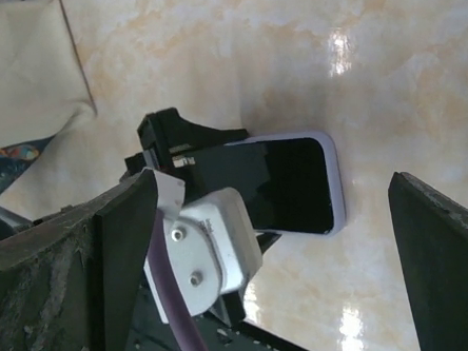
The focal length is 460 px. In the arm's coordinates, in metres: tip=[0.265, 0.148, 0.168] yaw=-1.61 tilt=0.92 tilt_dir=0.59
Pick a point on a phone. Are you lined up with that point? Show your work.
Phone: pixel (279, 170)
Spot straight below the gripper: (437, 117)
Offset right in the image ~ -0.110 m
Offset up in the image ~ -0.050 m
Image right, in the arm's axes = (cos(yaw), sin(yaw)) = (cos(-1.61), sin(-1.61)) = (-0.039, -0.999)
Image up, in the arm's axes = (-sin(yaw), cos(yaw)) = (0.999, -0.039)
Move = offset right * image right + offset up * image up = -0.110 * (-0.039, -0.999) + (-0.050) * (0.999, -0.039) = (-0.046, 0.112) m
Goal = tip + move = (0.265, 0.148) + (-0.046, 0.112) = (0.219, 0.260) m
Distance to move = sqrt((-0.046)**2 + 0.112**2) = 0.121 m
Lined up (within 0.02 m)? 0.121 >= 0.02, so no
